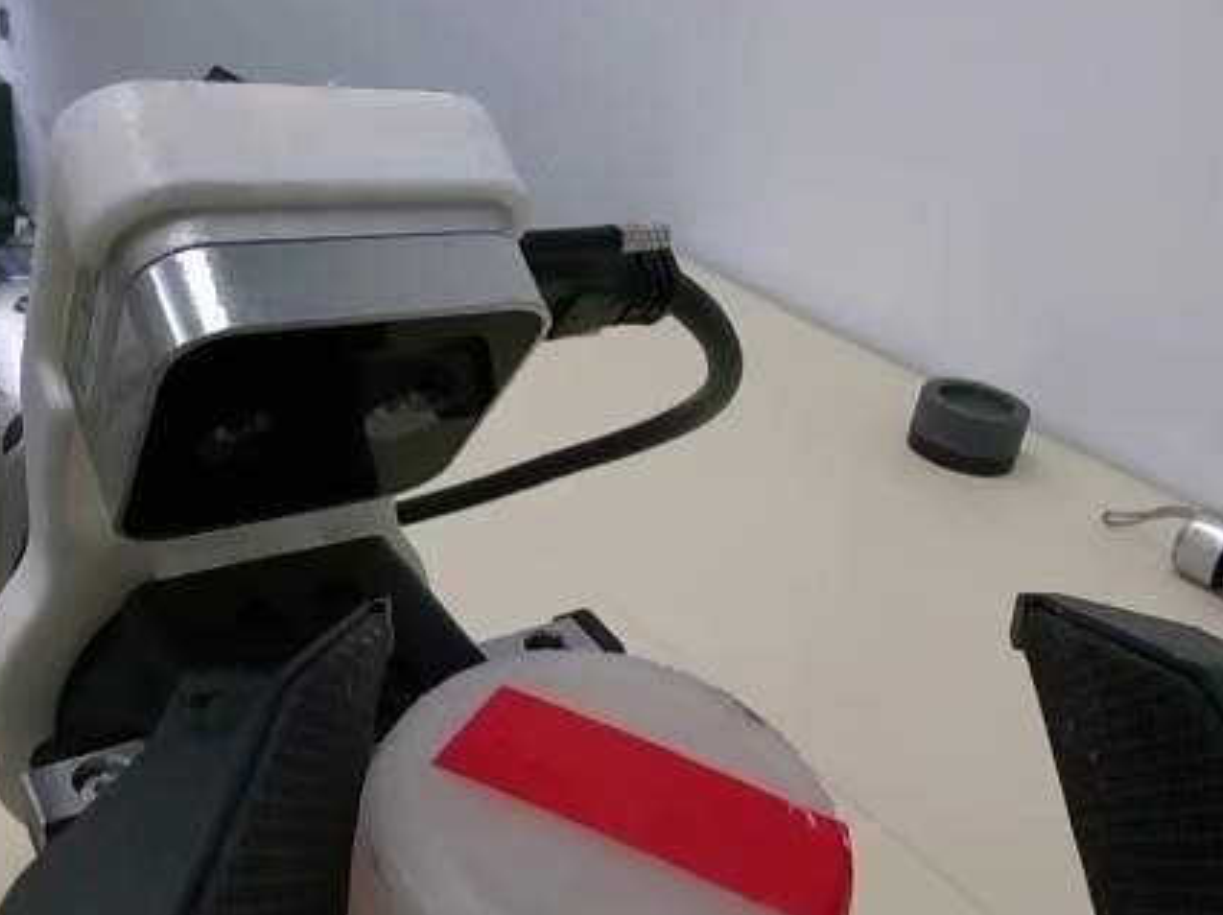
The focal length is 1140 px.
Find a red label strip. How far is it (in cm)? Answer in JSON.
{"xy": [608, 781], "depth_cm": 9.8}
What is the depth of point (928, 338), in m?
0.776
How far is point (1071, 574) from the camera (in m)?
0.555
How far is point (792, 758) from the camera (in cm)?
10.6
